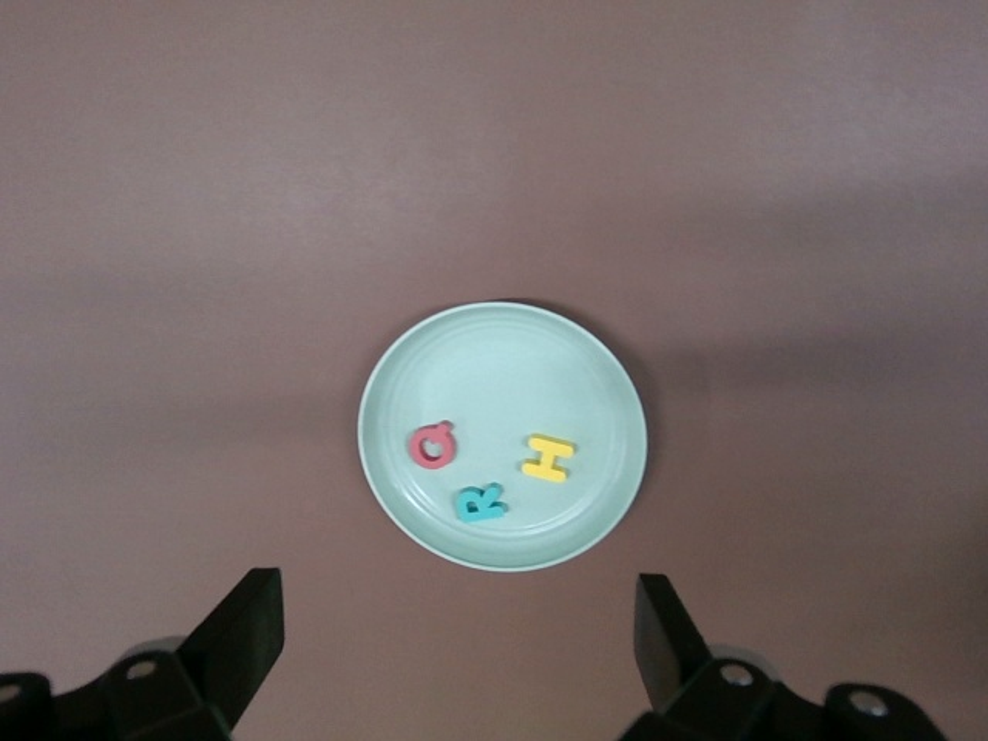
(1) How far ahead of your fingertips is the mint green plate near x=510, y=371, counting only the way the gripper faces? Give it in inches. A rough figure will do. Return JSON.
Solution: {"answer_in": 10}
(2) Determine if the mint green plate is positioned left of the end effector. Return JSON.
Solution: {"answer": false}
